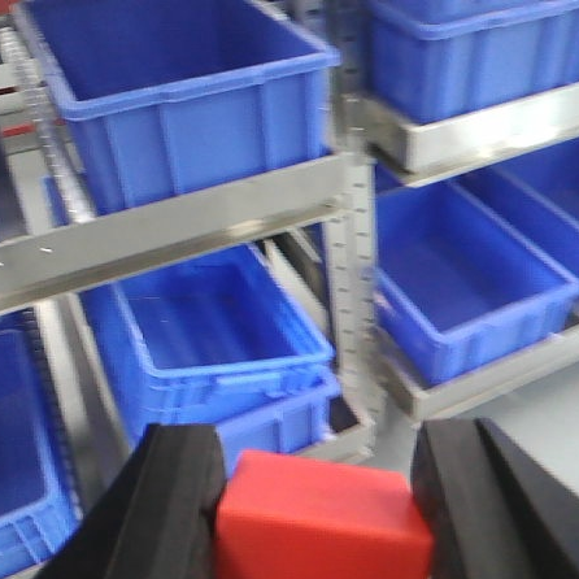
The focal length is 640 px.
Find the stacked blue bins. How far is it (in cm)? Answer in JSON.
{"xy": [212, 336], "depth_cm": 133.9}
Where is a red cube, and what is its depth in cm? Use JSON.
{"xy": [318, 534], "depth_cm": 9.6}
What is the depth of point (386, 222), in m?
1.62
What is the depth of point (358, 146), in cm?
112.1
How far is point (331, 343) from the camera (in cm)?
132.6
